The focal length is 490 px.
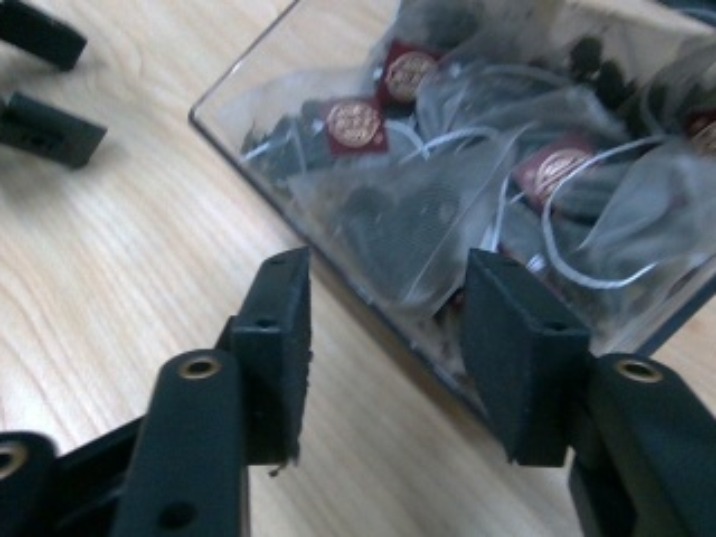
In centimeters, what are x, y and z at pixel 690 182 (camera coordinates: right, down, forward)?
(6.9, -1.8, 10.3)

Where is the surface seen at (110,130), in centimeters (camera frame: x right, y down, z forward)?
(-12.8, -7.1, 24.5)

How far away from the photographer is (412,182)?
0.143 metres

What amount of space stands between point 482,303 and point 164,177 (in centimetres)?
18.4

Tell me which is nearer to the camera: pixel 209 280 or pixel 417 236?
pixel 417 236

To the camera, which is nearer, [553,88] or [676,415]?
[676,415]

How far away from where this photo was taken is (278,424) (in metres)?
0.077

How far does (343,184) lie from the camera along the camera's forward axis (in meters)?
0.150

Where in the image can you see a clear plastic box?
[233,106]

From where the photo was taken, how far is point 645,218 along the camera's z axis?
10.5 cm

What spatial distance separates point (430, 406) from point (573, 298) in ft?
0.260

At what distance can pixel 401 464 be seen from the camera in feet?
0.530

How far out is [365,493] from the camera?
15.5 cm

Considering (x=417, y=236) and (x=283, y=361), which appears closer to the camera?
(x=283, y=361)

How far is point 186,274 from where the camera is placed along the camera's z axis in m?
0.198

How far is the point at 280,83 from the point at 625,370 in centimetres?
13.1

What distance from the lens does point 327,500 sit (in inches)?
6.02

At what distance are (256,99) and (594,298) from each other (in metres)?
0.111
